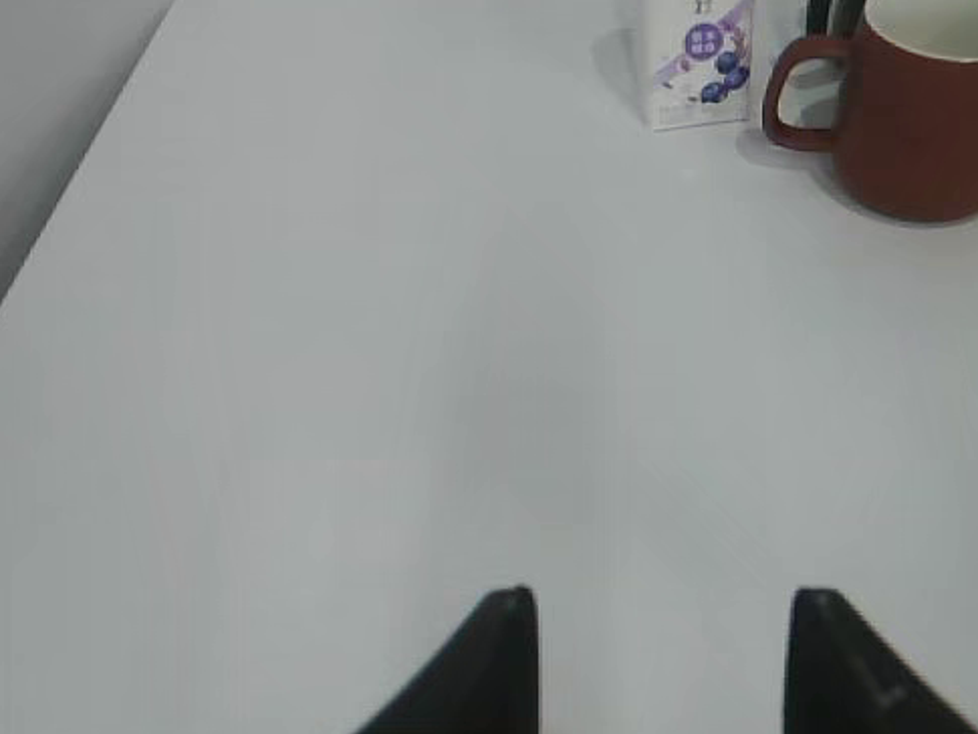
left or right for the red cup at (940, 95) right
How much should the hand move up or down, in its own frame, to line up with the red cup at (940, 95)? 4.3 centimetres up
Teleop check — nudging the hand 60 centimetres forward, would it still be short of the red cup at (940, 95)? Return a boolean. false
